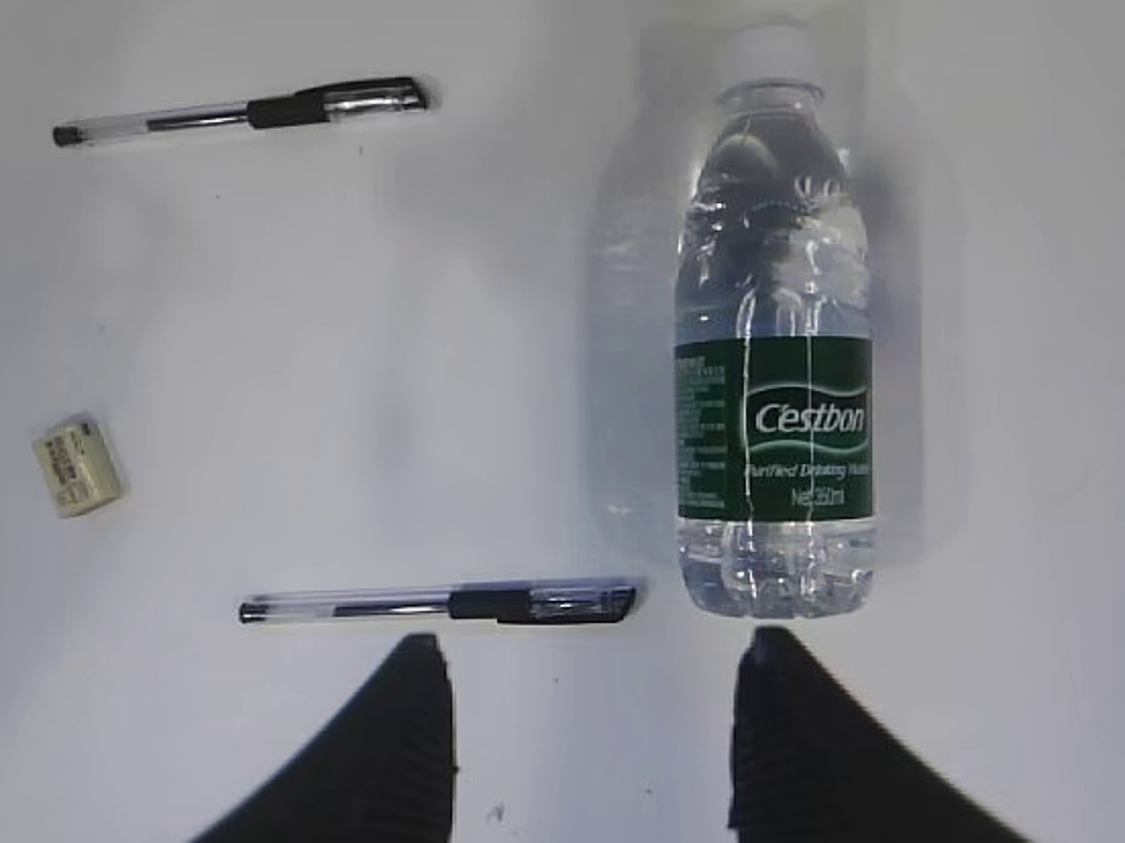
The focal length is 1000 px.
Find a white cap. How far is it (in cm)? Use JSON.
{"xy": [775, 51], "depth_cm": 29.8}
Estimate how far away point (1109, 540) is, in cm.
32.1
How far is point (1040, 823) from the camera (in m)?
0.33
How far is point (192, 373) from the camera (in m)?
0.39
